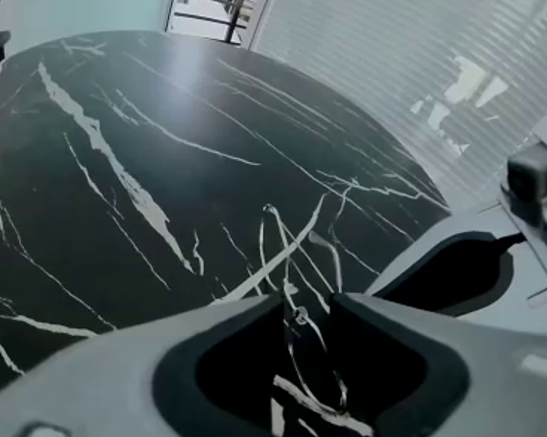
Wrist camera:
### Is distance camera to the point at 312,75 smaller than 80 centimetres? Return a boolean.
True

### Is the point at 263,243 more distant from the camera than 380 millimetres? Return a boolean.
False

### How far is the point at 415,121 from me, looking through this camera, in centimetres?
49.2 centimetres

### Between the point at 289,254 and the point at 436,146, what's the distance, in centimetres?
55.9 centimetres

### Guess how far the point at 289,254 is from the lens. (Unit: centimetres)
17.8 centimetres

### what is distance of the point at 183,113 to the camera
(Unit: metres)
0.244 metres

